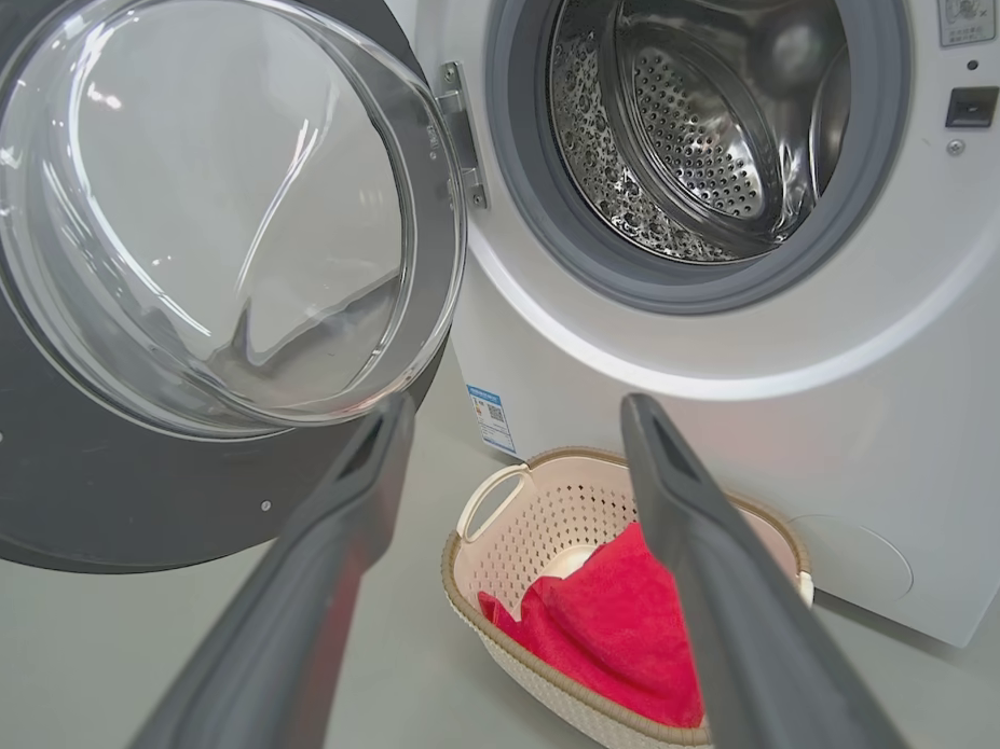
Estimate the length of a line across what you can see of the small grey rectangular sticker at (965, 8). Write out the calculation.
Actual size ≈ 2.5 cm
Edge pixels: (938, 10), (994, 6)
Size in the image = √((994 − 938)² + (10 − 6)²) = 56 px
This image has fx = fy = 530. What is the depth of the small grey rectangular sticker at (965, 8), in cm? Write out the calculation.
Depth = focal length × actual size / size in the image = 530 × 2.5 / 56 = 23.7 cm
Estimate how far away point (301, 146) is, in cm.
35.1
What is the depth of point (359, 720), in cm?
52.1
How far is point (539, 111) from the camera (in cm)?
48.8
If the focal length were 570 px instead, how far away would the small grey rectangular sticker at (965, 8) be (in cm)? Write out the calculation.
Depth = focal length × actual size / size in the image = 570 × 2.5 / 56 = 25.4 cm
